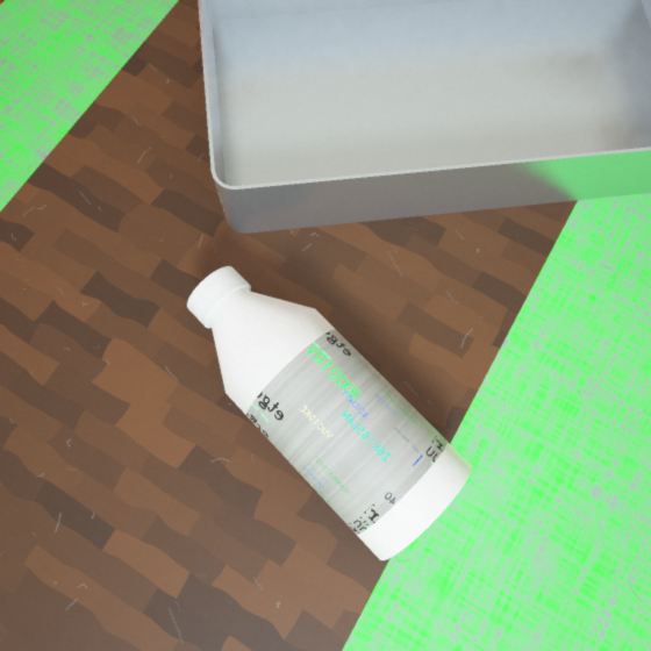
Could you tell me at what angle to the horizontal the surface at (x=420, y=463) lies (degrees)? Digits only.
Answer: 19
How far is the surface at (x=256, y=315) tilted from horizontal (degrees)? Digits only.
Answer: 31
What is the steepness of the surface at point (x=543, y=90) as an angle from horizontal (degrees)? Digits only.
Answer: 0
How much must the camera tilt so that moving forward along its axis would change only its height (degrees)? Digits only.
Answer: 16
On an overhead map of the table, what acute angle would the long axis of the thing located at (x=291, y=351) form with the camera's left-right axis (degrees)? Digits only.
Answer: 46
